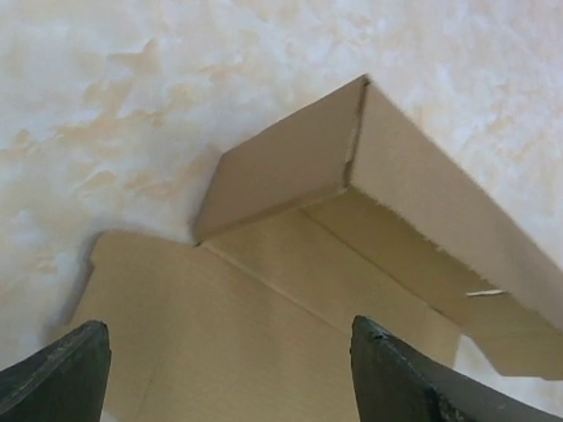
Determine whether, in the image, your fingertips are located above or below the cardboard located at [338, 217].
The fingertips appear below the cardboard located at [338, 217] in the image.
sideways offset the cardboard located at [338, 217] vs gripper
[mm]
Should be 59 mm right.
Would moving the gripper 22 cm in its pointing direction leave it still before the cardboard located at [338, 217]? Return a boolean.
False
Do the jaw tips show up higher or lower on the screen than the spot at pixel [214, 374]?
The jaw tips are higher in the frame.
